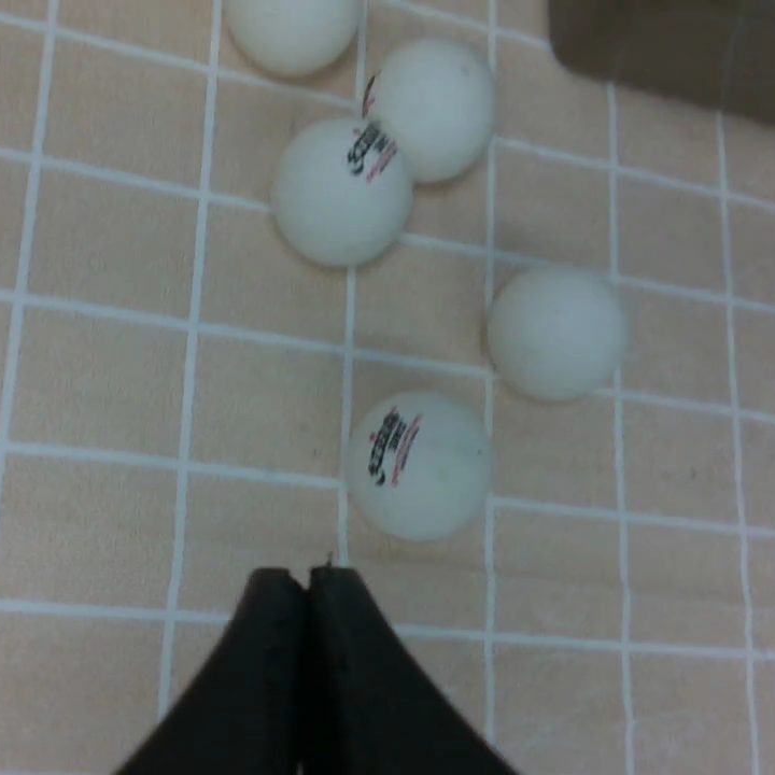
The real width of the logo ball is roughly 3.7 centimeters.
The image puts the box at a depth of 30.3 centimeters.
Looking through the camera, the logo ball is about 24.3 centimeters away.
